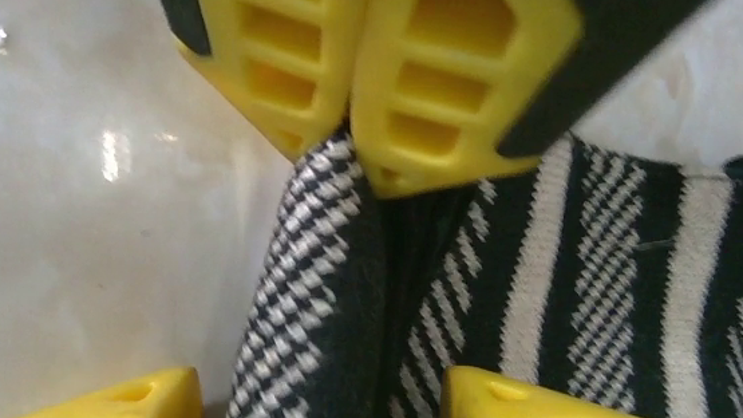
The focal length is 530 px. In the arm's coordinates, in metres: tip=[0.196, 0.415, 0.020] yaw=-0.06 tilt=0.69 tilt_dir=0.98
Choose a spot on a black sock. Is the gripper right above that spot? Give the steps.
Black sock: pixel (425, 310)
Spot straight below the gripper: (321, 393)
Gap right in the picture: about 0.024 m
Gap up in the picture: about 0.013 m
Picture right, in the arm's axes = (cos(yaw), sin(yaw)) = (cos(-0.06), sin(-0.06)) = (0.998, -0.060)
Picture up, in the arm's axes = (-sin(yaw), cos(yaw)) = (0.060, 0.998)
Move = gap right * picture right + gap up * picture up = 0.024 * (0.998, -0.060) + 0.013 * (0.060, 0.998) = (0.025, 0.012) m
Target = tip + move = (0.196, 0.415) + (0.025, 0.012) = (0.221, 0.427) m
Length of the move = sqrt(0.025^2 + 0.012^2) = 0.028 m
Lined up (within 0.02 m)? 0.028 >= 0.02, so no
